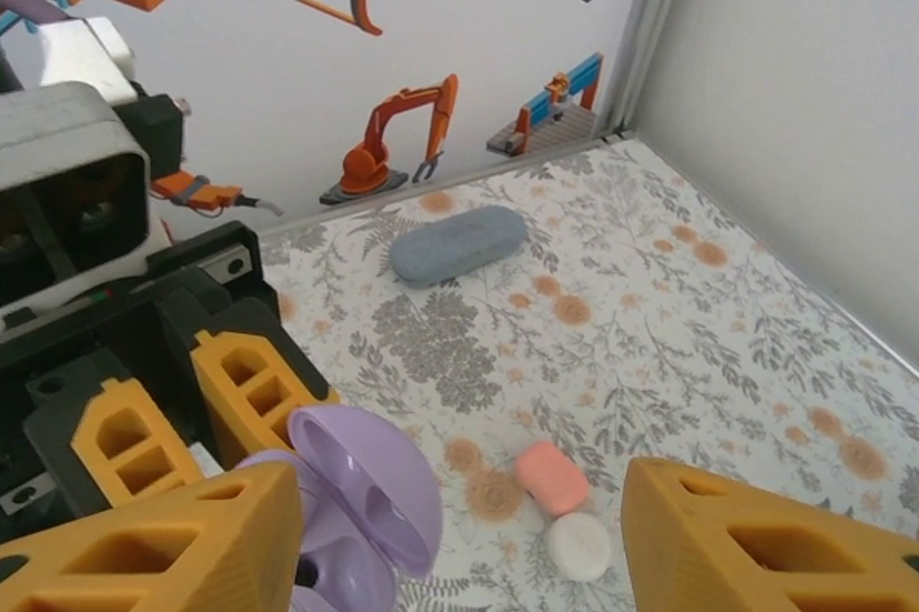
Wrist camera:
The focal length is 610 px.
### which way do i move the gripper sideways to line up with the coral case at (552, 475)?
right

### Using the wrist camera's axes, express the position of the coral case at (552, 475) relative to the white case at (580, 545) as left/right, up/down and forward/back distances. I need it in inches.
left: 0.6 / up: 1.6 / forward: 1.4

